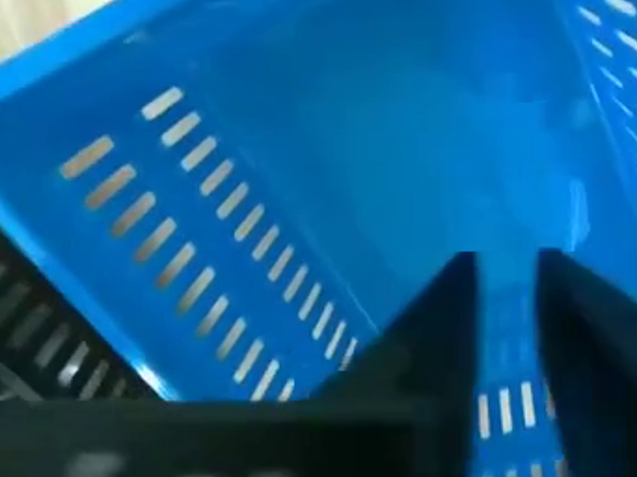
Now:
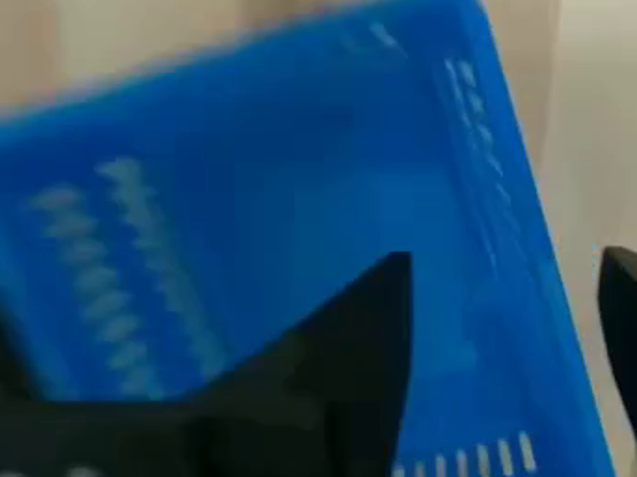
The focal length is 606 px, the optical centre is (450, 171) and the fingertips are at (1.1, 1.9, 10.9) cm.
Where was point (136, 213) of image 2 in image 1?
[189, 150]
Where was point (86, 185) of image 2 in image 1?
[117, 133]
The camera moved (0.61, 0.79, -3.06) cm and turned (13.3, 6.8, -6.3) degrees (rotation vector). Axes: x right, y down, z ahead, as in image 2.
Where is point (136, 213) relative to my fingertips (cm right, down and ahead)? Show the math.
Same point in image 1: (189, 150)
Lens distortion: small
With the camera's turn undone = (189, 150) rotated by (-13.3, -6.8, 6.3) degrees = (90, 260)
Parallax in y = 260 - 213 = 47 px
Pixels from centre = 260 - 171 = 89 px
Depth = (focal length * move down - pixels from centre * move ahead) / parallax = (606 * 0.79 - 89 * (-3.06)) / 47 = (478.74 - (-272.34)) / 47 = 751.08 / 47 = 16.0 cm
Right of the camera = (x - centre x) * depth / focal length = (136 - 450) * 16.0 / 606 = -8.3 cm
Down from the camera = (y - centre y) * depth / focal length = (213 - 171) * 16.0 / 606 = 1.1 cm
Offset = (right, down, depth) - fingertips = (-8.3, 1.1, 16.0) - (1.1, 1.9, 10.9) = (-9.4, -0.8, 5.1) cm
Between the fingers? no
